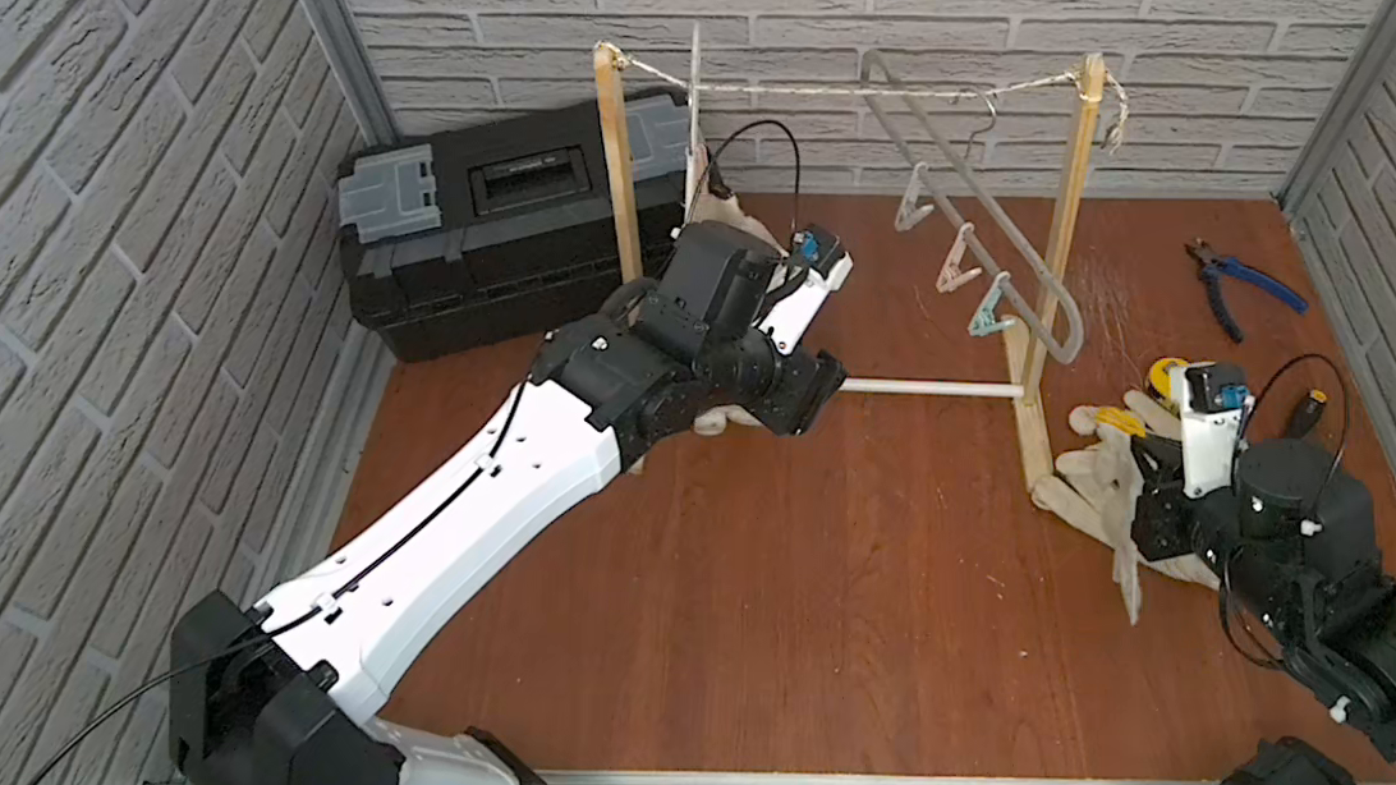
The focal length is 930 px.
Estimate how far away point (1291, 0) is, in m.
1.048
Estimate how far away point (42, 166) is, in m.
0.657
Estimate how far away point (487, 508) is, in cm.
46.6
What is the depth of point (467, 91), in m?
1.152
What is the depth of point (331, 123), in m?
1.082
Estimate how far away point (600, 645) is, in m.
0.860
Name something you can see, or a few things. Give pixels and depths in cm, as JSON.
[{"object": "blue handled pliers", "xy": [1212, 267], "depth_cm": 114.0}]
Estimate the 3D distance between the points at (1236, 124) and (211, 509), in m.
1.221
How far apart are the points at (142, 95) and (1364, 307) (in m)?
1.284
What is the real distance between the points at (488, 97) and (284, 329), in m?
0.368
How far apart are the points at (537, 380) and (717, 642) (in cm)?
45.0
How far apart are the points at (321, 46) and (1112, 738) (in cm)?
108.3
